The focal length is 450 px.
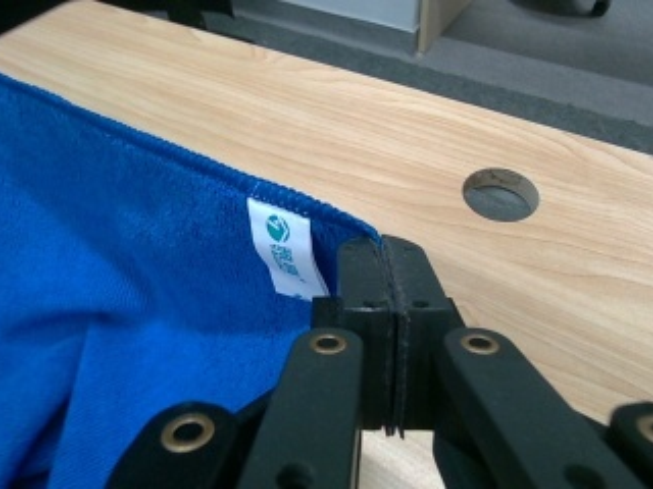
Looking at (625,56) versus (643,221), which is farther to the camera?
(625,56)

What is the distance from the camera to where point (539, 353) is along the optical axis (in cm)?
22.5

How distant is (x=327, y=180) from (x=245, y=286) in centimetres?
14.4

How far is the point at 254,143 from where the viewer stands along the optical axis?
34.5cm

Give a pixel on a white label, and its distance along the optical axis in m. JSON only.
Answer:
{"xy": [284, 247], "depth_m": 0.156}

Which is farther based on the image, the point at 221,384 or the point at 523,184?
the point at 523,184

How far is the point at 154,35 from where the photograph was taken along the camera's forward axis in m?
0.466

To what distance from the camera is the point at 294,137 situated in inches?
13.62

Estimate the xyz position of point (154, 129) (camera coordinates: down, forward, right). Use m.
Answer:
(-0.095, 0.368, -0.142)

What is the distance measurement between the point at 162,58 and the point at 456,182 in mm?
316

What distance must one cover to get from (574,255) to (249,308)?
0.192m

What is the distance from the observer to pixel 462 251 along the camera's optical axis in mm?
267

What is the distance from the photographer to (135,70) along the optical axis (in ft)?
1.397

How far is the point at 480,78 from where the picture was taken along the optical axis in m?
1.357

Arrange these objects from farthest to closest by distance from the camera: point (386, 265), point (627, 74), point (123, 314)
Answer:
point (627, 74) → point (123, 314) → point (386, 265)

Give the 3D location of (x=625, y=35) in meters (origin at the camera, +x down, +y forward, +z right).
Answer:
(-0.694, 1.431, 0.991)

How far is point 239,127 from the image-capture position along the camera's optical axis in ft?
1.180

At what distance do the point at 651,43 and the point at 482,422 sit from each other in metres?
1.819
